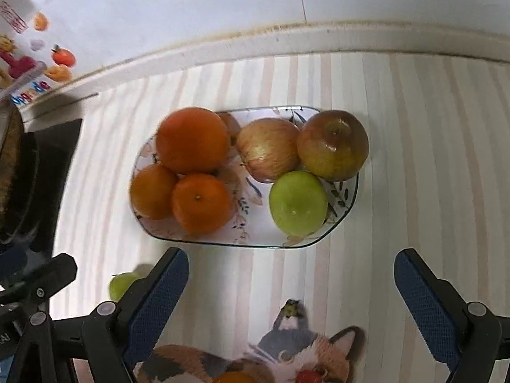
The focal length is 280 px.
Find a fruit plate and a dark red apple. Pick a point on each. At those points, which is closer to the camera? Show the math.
Fruit plate: at (251, 227), depth ≈ 28.6 cm
Dark red apple: at (332, 142), depth ≈ 23.0 cm
Compare the depths: 23.0 < 28.6
Answer: dark red apple
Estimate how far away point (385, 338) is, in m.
0.23
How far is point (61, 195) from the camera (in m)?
0.37
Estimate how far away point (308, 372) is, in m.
0.22
